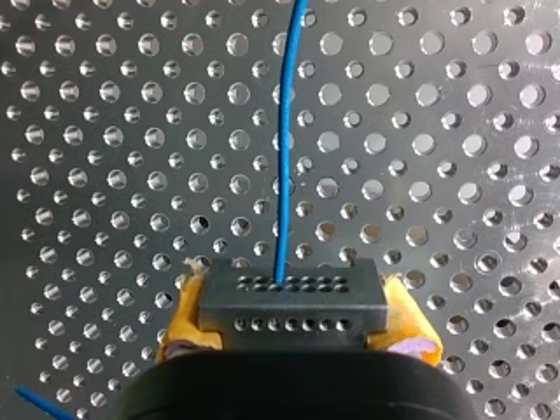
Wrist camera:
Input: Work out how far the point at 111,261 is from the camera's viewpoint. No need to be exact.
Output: 262 mm
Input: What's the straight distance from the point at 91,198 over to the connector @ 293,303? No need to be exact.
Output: 173 mm
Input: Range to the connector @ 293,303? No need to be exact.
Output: 113 mm
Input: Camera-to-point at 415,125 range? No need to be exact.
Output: 221 mm
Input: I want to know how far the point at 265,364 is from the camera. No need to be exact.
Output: 81 mm
